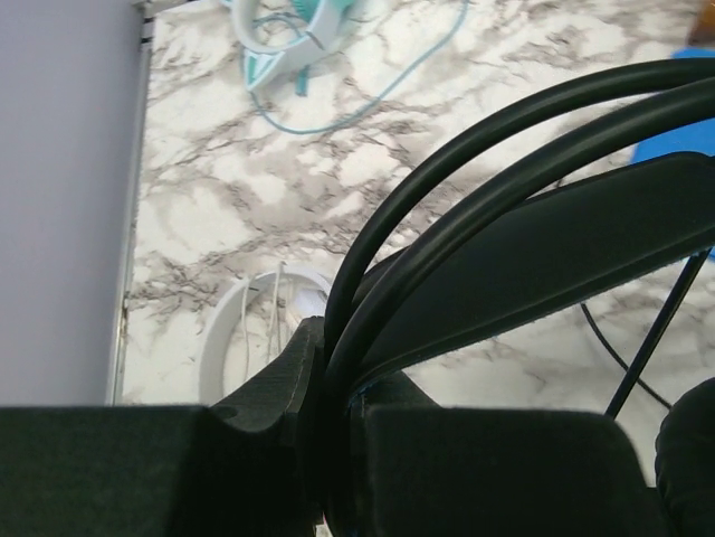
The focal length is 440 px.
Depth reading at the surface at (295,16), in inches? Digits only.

18.8

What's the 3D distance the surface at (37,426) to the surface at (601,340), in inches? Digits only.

14.3

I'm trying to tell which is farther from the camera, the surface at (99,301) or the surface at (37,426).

surface at (99,301)

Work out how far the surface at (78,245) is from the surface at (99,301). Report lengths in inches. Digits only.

2.6

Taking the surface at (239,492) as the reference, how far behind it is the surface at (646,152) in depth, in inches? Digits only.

11.7

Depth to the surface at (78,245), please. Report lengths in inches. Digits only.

18.5

